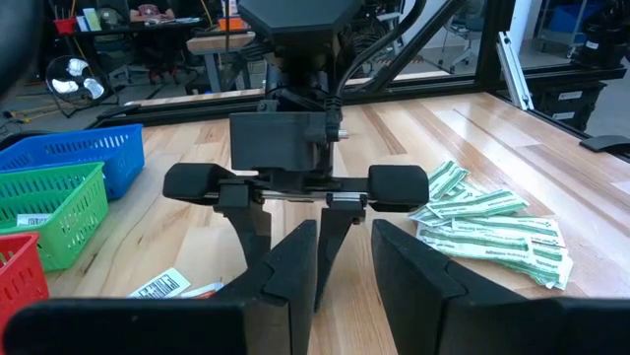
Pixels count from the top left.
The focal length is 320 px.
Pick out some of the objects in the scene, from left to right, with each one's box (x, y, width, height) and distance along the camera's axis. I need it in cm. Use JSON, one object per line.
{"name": "green plastic basket", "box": [0, 163, 108, 108], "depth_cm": 28.2}
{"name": "blue plastic basket", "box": [0, 124, 145, 76], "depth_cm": 37.1}
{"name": "red plastic basket", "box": [0, 233, 49, 102], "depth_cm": 21.9}
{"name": "white barcode packet", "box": [17, 214, 34, 13], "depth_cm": 34.0}
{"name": "black fan", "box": [46, 56, 73, 61], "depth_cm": 327.8}
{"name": "red pencil cup", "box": [54, 18, 23, 17], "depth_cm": 329.1}
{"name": "office chair", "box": [94, 0, 55, 84], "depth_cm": 337.3}
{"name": "white barcode packet", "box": [128, 268, 63, 31], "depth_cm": 25.7}
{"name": "green white packet", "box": [408, 206, 44, 21], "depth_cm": 29.8}
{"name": "green white packet", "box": [416, 227, 117, 36], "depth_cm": 25.5}
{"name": "green white packet", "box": [426, 190, 103, 29], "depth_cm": 30.1}
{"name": "green white packet", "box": [441, 180, 46, 21], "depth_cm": 33.1}
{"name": "green white packet", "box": [452, 216, 114, 32], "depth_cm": 27.1}

